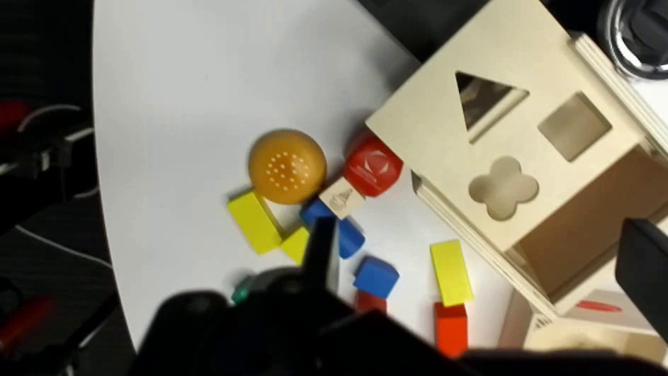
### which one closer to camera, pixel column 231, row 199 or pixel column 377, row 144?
Pixel column 377, row 144.

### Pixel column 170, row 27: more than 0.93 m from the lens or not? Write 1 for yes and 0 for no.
0

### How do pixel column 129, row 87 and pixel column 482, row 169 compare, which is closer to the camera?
Pixel column 482, row 169.

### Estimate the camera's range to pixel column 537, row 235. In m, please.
Approx. 0.401 m.

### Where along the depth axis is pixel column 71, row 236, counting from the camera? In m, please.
Approx. 1.475 m.

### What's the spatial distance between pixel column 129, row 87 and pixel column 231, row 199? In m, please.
Approx. 0.131 m.

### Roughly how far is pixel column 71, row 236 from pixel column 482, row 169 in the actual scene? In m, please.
Approx. 1.400 m.

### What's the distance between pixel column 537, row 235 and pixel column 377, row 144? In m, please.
Approx. 0.147 m.

